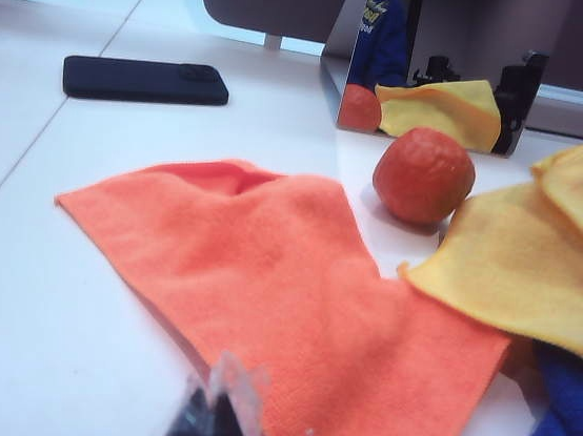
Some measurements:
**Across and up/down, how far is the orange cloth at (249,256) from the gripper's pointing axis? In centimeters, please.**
The gripper should go 0.5 centimeters right and 7.1 centimeters down.

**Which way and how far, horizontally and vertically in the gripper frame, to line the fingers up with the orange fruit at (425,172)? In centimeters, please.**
The sideways and vertical offset from the gripper's axis to the orange fruit at (425,172) is 12.9 centimeters right and 5.8 centimeters down.

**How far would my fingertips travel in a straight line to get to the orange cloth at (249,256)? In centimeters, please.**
That's about 17.6 centimeters.

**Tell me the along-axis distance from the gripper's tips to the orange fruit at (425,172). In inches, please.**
9.9 inches along the approach axis.

